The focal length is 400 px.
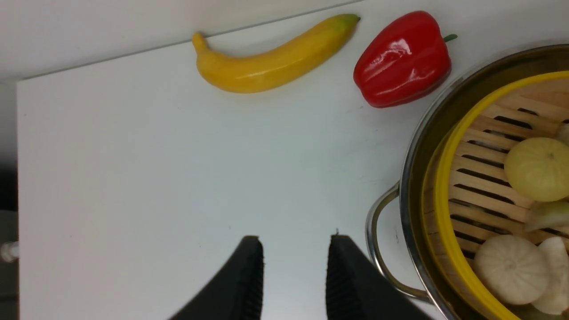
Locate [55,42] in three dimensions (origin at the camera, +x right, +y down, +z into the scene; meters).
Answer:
(-0.256, -0.137, 0.447)

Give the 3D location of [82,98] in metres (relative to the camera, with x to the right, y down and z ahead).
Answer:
(-0.244, -0.080, 0.484)

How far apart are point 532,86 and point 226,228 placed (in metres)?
0.312

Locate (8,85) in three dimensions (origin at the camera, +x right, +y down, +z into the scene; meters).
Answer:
(-0.354, -0.102, 0.512)

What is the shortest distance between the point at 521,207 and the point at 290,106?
9.48 inches

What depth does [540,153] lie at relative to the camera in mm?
319

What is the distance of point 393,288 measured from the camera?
0.277 ft

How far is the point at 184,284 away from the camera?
0.413 metres

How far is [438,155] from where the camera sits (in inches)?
13.30

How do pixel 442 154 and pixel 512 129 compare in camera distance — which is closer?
pixel 442 154

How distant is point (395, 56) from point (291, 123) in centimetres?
12.8

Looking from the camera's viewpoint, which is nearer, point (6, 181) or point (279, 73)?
point (279, 73)

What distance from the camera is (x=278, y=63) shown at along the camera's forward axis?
413 millimetres

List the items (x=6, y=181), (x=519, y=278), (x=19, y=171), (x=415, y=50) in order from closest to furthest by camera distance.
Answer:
(x=519, y=278) < (x=415, y=50) < (x=19, y=171) < (x=6, y=181)

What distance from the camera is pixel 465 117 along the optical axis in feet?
1.094

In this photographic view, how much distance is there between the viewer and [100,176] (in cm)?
45.7

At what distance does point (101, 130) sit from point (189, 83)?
11.7 cm

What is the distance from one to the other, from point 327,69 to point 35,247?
1.254 ft

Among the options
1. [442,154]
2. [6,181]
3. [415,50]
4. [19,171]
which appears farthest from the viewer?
[6,181]

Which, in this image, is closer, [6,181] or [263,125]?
[263,125]

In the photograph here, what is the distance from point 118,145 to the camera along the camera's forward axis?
46.3cm

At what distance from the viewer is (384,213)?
40.0cm

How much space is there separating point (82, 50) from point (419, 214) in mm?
412
